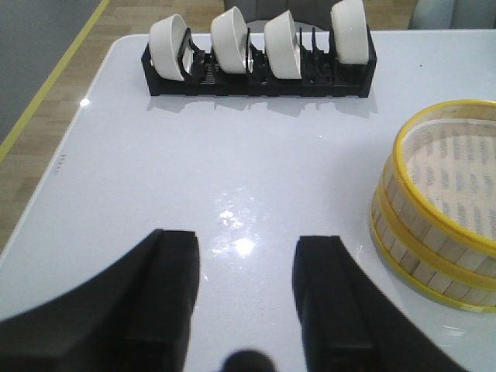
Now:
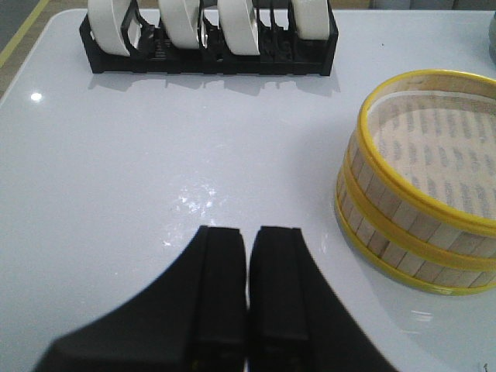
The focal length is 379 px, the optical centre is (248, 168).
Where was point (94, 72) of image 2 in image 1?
[151, 95]
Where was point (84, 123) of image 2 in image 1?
[144, 142]
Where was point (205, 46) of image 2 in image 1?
[251, 71]
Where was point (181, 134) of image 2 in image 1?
[228, 153]
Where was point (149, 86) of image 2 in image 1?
[199, 108]
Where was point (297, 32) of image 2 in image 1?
[338, 57]
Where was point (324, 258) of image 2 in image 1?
hidden
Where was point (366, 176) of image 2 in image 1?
[399, 200]
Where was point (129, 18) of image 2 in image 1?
[184, 47]
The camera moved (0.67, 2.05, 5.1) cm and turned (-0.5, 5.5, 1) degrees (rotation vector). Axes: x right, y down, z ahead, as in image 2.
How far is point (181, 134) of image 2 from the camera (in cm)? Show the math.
In image 1: (228, 153)
Lens distortion: small
Without the rotation = (228, 153) rotated by (0.5, -5.5, -1) degrees = (191, 150)
Shift in y = 150 - 134 = 16 px
Pixels from centre = 150 - 168 = -18 px
Depth = (focal length * move down - pixels from centre * move ahead) / shift = (379 * 2.05 - (-18) * 5.1) / 16 = (776.95 - (-91.8)) / 16 = 868.75 / 16 = 54.3 cm
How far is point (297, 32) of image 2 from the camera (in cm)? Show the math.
In image 1: (338, 57)
Lens distortion: small
Without the rotation = (338, 57) rotated by (0.5, -5.5, -1) degrees = (299, 54)
Shift in y = 54 - 32 = 22 px
Pixels from centre = 54 - 168 = -114 px
Depth = (focal length * move down - pixels from centre * move ahead) / shift = (379 * 2.05 - (-114) * 5.1) / 22 = (776.95 - (-581.4)) / 22 = 1358.35 / 22 = 61.7 cm
